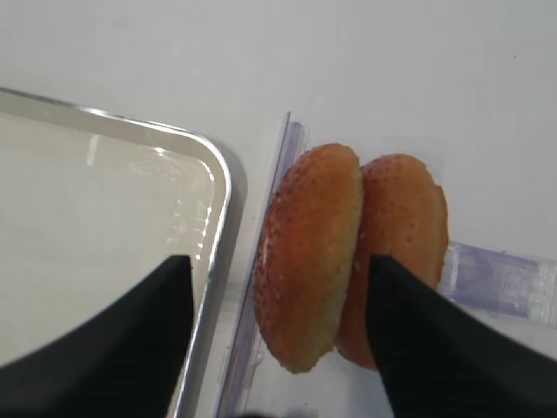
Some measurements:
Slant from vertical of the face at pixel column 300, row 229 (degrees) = 38
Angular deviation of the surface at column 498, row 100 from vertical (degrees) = 90
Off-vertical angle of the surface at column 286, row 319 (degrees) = 41
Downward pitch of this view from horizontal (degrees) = 88
